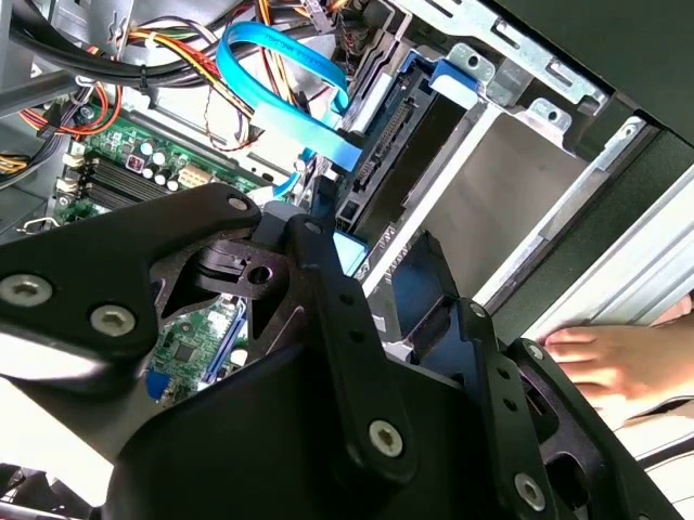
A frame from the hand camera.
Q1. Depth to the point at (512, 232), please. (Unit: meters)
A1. ~0.185 m.

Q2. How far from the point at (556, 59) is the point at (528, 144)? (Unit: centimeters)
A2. ~9.4 cm.

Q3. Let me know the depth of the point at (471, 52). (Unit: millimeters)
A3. ~140 mm.

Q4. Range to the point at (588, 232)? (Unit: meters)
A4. ~0.159 m.

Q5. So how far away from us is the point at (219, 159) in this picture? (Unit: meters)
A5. ~0.305 m.

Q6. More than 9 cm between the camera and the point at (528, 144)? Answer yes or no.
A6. Yes.

